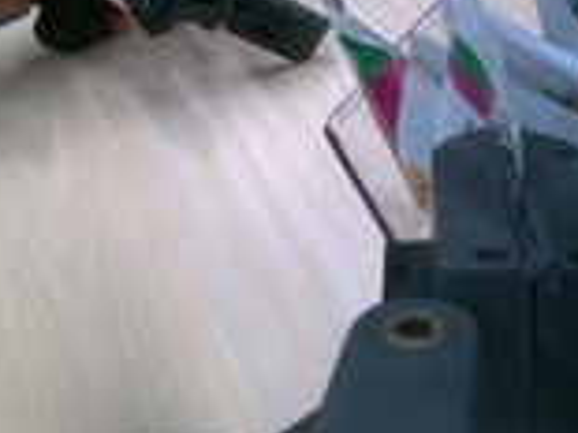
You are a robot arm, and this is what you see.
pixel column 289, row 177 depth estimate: 30.6 centimeters.
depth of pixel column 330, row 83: 33.6 centimeters.
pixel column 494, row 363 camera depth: 8.0 centimeters.
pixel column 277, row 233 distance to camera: 29.0 centimeters.
